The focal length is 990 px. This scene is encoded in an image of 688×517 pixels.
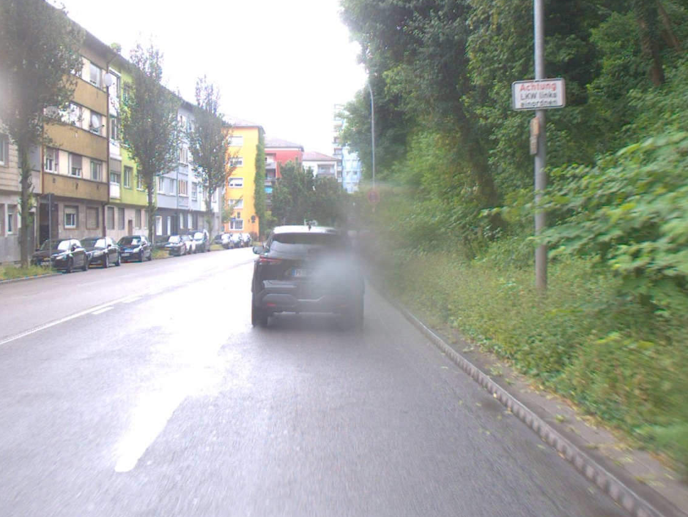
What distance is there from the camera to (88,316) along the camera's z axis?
1798 centimetres

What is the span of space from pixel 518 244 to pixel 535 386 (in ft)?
51.9

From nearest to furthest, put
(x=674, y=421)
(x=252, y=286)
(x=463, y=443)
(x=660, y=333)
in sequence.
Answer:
(x=674, y=421) → (x=463, y=443) → (x=660, y=333) → (x=252, y=286)

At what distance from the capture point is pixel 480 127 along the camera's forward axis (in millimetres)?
24217

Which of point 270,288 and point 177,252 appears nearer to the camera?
point 270,288

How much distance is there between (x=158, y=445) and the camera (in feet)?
24.0

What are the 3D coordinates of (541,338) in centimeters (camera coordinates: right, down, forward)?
(197, 76, 994)

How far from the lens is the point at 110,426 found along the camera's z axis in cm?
799

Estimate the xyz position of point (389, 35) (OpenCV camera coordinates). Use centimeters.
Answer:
(120, -555, 2574)

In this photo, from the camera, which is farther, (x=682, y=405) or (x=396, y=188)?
(x=396, y=188)

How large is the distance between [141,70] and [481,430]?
5762 centimetres

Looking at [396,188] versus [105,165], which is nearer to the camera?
[396,188]

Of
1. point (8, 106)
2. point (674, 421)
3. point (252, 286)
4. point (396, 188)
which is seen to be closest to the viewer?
point (674, 421)

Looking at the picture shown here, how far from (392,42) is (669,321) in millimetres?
18992

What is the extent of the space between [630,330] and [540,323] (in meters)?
2.24

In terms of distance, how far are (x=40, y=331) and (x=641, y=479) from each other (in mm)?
11279

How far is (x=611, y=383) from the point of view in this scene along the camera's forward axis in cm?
770

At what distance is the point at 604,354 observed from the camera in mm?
8545

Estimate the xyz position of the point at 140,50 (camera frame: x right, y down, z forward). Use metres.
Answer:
(-12.87, -12.55, 62.04)

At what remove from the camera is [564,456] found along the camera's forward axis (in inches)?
279

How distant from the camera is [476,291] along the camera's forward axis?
13.4 meters

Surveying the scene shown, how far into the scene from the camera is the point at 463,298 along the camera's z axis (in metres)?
13.8

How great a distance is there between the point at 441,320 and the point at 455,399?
6014mm
